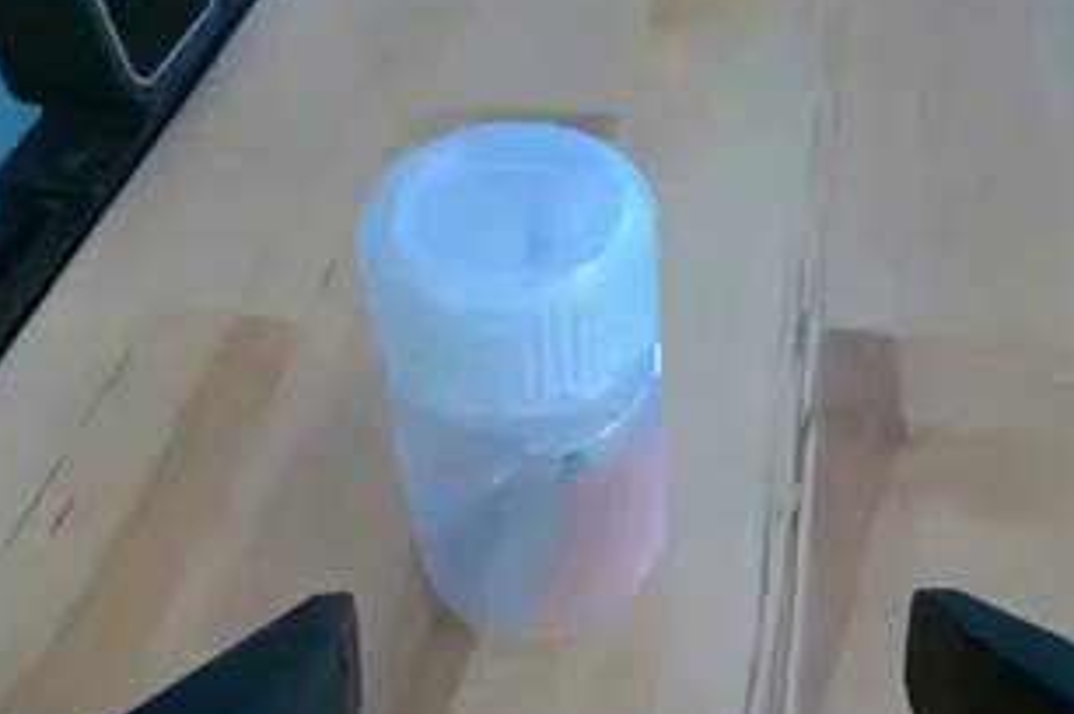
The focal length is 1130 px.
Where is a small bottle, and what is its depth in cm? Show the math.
Pixel: (509, 225)
Edge pixels: (387, 385), (660, 373)
Span in pixels = sqrt((660 - 387)^2 + (385 - 373)^2) = 273 px
Real span: about 3.1 cm
Distance = focal length * real span / span in pixels = 1130 * 3.1 / 273 = 12.8 cm
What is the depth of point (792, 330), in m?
0.191
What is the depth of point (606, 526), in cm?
14.2
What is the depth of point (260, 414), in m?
0.185
